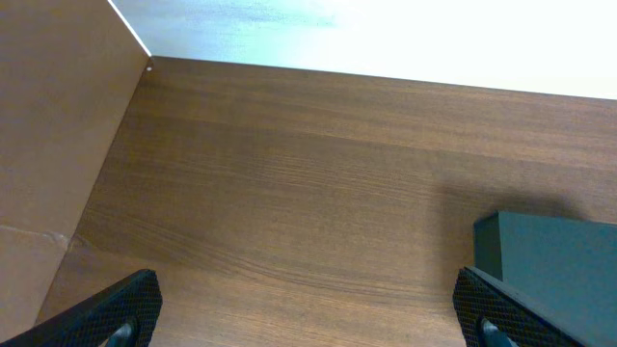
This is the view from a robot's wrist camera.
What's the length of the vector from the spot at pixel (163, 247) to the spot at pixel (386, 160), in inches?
Approximately 16.5 in
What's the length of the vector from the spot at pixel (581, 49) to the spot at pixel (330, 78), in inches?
Approximately 16.4 in
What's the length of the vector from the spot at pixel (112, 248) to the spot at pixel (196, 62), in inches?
Approximately 16.1 in
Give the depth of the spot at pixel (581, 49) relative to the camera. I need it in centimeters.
Approximately 48.9 cm
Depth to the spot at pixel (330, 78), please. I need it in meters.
Approximately 0.639 m
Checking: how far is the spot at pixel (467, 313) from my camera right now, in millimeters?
Approximately 89 mm
